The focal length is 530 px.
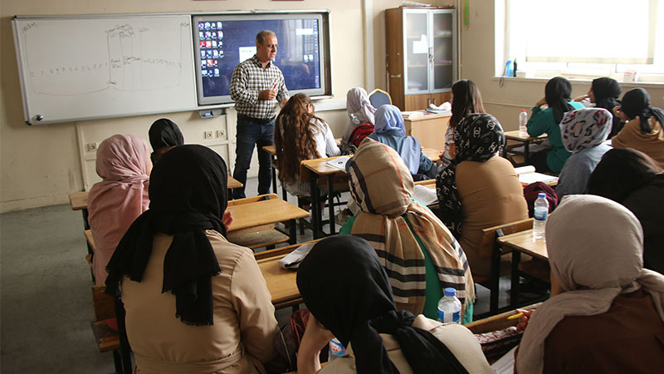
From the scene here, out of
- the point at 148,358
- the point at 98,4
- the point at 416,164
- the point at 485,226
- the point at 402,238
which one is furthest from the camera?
the point at 98,4

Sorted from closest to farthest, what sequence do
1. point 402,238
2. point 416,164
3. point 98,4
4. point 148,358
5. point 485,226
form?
1. point 148,358
2. point 402,238
3. point 485,226
4. point 416,164
5. point 98,4

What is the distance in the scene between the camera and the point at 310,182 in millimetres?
4324

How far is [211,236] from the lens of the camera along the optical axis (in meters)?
1.68

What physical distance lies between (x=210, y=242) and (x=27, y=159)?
5.39 m

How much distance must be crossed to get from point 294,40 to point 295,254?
5.30m

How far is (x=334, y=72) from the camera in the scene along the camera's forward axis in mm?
7605

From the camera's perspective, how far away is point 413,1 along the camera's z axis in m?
7.99

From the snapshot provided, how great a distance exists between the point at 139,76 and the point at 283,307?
4.99 metres

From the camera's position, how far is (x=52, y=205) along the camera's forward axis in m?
6.25

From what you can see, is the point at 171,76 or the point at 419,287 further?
the point at 171,76

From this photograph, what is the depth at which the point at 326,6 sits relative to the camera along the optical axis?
24.3 feet

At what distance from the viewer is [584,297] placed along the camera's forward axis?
130cm

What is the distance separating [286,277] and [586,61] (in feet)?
19.1

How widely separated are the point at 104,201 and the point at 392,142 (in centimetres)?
217

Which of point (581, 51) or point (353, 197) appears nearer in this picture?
point (353, 197)

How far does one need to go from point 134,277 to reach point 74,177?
5.28m

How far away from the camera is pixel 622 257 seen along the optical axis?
1.29 meters

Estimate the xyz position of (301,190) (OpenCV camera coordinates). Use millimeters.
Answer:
(-259, 32, 4570)

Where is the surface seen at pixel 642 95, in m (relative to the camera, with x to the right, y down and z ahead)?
(2.52, -0.75, 4.34)

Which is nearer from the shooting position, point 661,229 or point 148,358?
point 148,358

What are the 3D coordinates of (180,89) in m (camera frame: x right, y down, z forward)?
(-1.86, -1.20, 6.55)

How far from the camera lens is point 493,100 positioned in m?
7.74
